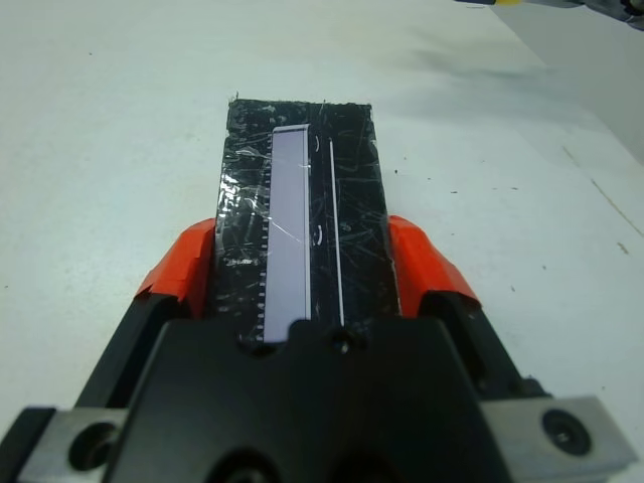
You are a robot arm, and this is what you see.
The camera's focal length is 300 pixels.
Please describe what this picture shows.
A black gripper with orange fingertips is positioned around a dark, glossy rectangular object bearing a pale strip, above a white, slightly marked surface.

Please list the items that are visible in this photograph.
A gripper with orange fingertips, a dark rectangular object, a white surface, and part of another object at the top right edge

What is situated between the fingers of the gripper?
A dark rectangular box-like object

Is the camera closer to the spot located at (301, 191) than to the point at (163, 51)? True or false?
true

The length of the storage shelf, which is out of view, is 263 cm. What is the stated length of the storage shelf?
263 cm

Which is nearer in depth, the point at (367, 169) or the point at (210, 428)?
the point at (210, 428)

